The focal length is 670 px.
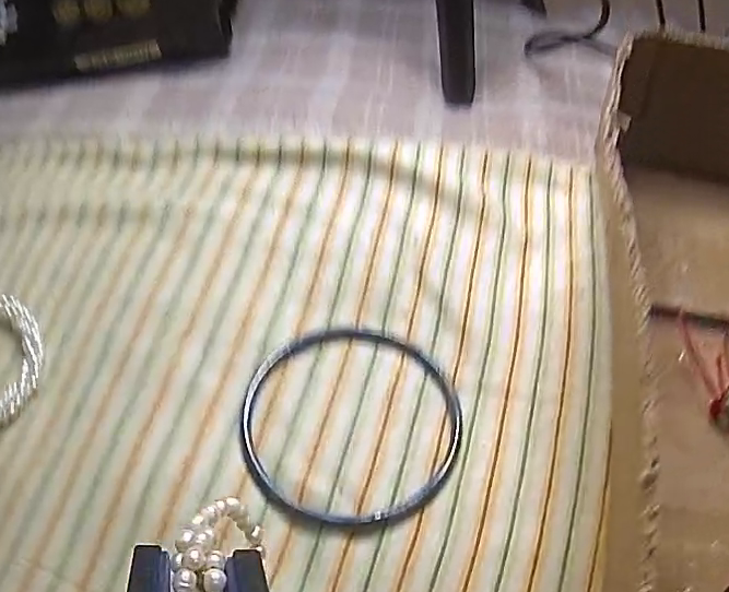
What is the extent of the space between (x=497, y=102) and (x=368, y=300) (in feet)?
0.442

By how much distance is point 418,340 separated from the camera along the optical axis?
0.745 ft

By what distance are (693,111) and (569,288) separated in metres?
0.098

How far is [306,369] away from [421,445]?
46 millimetres

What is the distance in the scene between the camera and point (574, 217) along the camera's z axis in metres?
0.261

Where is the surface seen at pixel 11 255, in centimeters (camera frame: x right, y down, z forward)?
(-14.5, -2.0, 25.3)

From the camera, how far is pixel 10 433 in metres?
0.206

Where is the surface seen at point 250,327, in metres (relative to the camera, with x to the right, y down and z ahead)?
(-0.039, 0.011, 0.230)

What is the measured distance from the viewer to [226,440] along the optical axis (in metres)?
0.204

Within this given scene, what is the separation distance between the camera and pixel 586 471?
0.197 m

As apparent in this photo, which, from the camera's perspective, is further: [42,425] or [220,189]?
[220,189]

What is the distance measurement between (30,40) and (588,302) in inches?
11.80

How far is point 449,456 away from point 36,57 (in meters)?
0.294

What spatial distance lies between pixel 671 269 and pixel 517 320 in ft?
0.221

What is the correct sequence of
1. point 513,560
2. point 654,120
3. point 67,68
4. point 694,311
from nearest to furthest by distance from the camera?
point 513,560 < point 694,311 < point 654,120 < point 67,68

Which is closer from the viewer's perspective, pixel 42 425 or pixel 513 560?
pixel 513 560

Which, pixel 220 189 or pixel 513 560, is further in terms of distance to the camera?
pixel 220 189

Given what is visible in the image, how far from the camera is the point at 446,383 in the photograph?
0.704 feet

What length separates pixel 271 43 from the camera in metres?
0.342

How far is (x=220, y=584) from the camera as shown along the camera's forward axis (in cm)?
11.1

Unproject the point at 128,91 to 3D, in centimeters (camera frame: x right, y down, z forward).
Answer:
(-11.6, -10.9, 32.3)

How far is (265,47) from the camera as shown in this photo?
13.38 inches

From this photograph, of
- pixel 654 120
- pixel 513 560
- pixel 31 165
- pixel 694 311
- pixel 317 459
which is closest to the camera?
pixel 513 560
